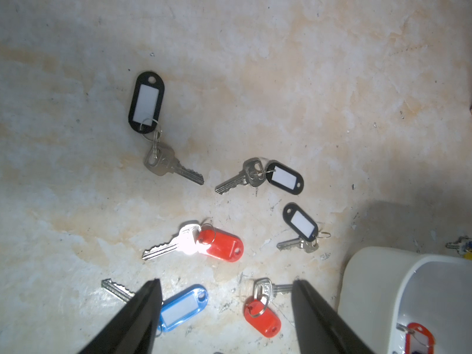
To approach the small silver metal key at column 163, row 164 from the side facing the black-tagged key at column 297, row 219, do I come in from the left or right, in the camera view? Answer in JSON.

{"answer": "right"}

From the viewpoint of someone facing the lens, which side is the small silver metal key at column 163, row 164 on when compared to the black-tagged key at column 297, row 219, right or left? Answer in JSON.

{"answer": "right"}

